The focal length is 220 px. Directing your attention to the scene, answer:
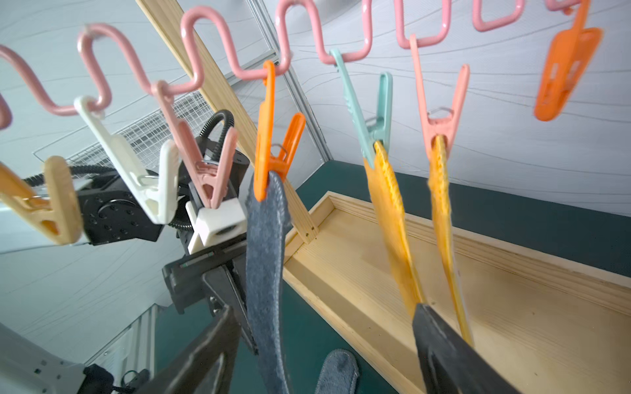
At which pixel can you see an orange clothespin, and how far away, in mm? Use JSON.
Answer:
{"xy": [266, 145], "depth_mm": 125}

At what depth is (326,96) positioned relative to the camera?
0.70 m

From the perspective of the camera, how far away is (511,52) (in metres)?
0.33

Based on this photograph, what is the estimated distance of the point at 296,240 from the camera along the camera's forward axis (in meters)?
0.56

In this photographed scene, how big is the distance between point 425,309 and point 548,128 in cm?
43.3

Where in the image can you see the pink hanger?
(191, 51)

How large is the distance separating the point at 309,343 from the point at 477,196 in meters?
0.44

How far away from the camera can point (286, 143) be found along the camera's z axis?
0.14 metres

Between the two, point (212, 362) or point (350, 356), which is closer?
point (212, 362)

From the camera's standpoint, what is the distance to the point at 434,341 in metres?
0.07

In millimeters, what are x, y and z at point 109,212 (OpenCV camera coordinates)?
(-227, 20, 235)

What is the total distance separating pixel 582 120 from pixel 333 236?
465mm

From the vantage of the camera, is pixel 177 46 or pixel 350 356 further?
pixel 350 356

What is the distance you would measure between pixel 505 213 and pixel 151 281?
2.972ft

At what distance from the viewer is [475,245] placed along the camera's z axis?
366mm

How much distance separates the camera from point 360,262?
18.41 inches

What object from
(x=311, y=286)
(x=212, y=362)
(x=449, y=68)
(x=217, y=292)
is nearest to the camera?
(x=212, y=362)

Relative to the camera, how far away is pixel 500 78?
1.162 feet

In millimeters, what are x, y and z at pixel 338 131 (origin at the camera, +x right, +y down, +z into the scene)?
(55, -197, 767)
